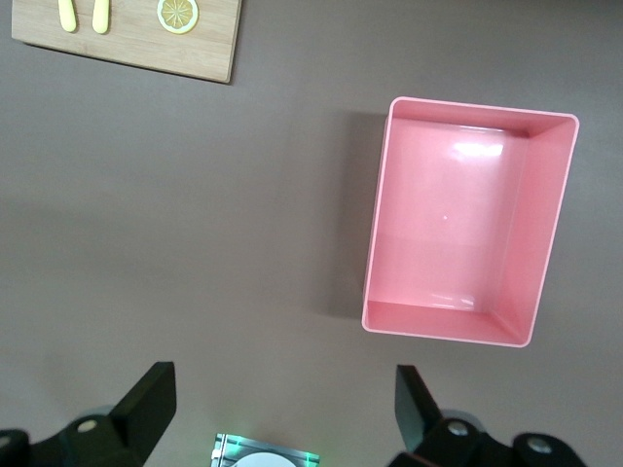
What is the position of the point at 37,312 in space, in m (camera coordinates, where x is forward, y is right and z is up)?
(0.665, -0.493, -0.139)

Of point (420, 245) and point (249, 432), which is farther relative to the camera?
point (249, 432)

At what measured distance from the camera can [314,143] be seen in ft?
1.934

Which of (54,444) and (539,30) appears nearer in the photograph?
(54,444)

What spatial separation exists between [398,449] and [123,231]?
0.625 m

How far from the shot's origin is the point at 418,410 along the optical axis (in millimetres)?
116

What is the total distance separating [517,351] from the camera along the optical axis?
639mm

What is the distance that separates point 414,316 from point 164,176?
18.01 inches

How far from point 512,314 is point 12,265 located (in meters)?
0.835

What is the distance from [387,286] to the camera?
0.624 metres

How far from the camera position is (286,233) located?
0.618 m

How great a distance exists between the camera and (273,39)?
0.564 meters

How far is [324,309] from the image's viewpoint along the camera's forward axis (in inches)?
25.21

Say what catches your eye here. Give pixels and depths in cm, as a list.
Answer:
- bin (467,224): 60.0 cm

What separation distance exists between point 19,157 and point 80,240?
0.164m

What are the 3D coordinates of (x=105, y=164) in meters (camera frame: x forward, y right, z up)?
(0.610, -0.340, 0.115)

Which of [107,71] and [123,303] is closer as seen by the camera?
[107,71]

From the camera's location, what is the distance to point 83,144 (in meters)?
0.606
